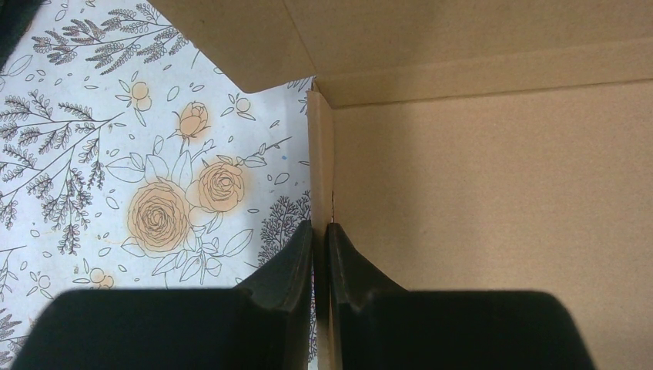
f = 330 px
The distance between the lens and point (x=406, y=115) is 14.9 centimetres.
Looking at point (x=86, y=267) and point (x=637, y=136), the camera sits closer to point (x=637, y=136).
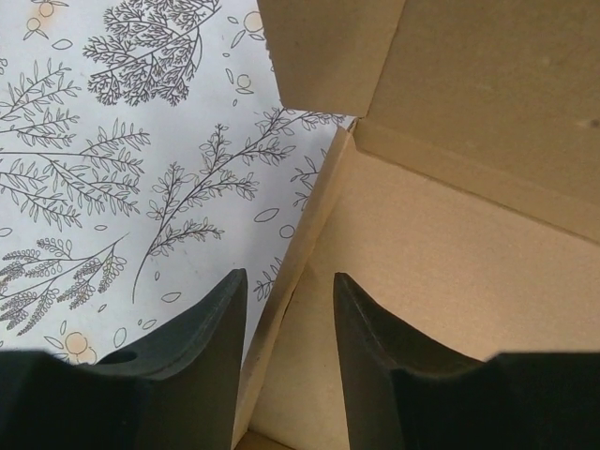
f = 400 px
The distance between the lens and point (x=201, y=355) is 7.5 centimetres.
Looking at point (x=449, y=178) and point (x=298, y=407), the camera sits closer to point (x=449, y=178).
